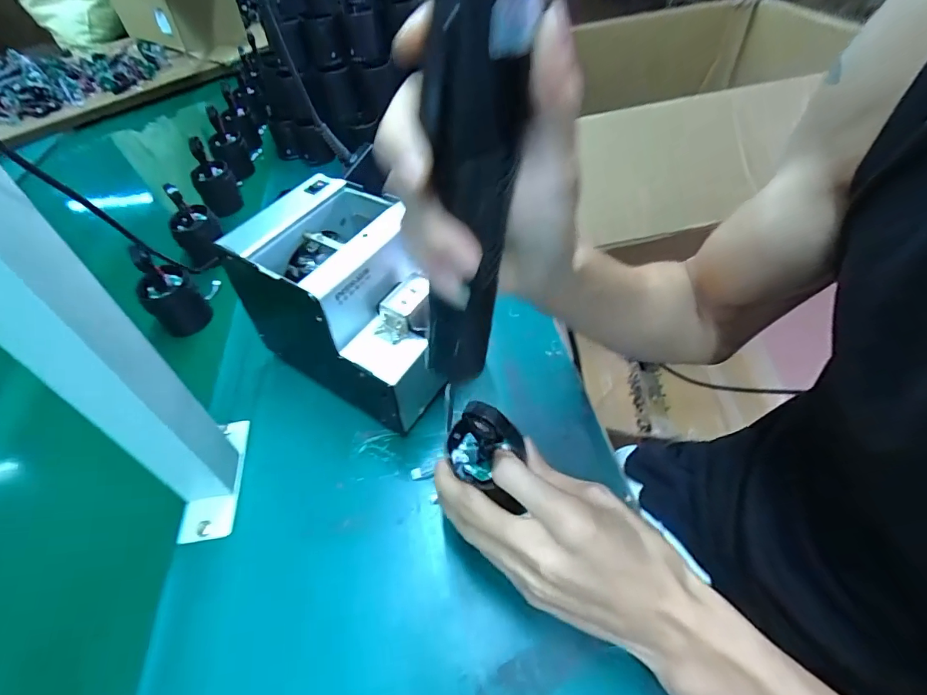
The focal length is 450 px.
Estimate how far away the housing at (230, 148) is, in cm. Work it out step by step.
Opposite edges: (207, 115), (255, 167)
True span: about 11.5 cm
Span in pixels = sqrt((255 - 207)^2 + (167 - 115)^2) = 71 px
Distance = focal length * true span / span in pixels = 450 * 11.5 / 71 = 72.9 cm
